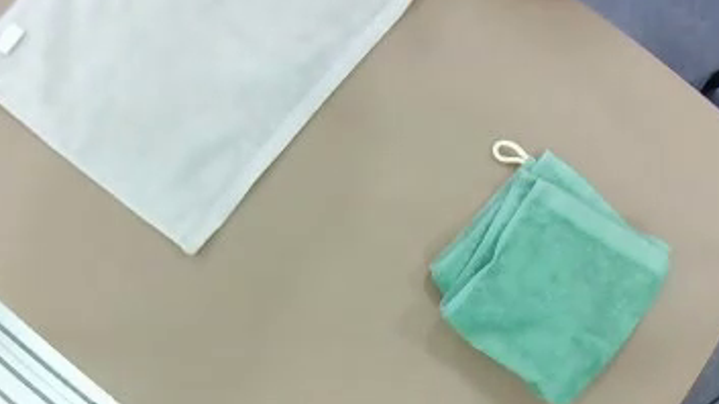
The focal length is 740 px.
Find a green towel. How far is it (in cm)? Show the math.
Pixel: (548, 282)
Edge pixels: (475, 218), (625, 340)
Size in pixels = √((625 - 475)² + (340 - 218)²) = 193 px
Actual size ≈ 17.5 cm
Distance from the camera = focal length · actual size / size in pixels = 740 · 17.5 / 193 = 67.1 cm
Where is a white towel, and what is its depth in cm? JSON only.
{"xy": [194, 25], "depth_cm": 68.6}
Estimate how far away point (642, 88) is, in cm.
69.1
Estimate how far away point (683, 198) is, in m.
0.68
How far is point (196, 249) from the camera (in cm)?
66.2
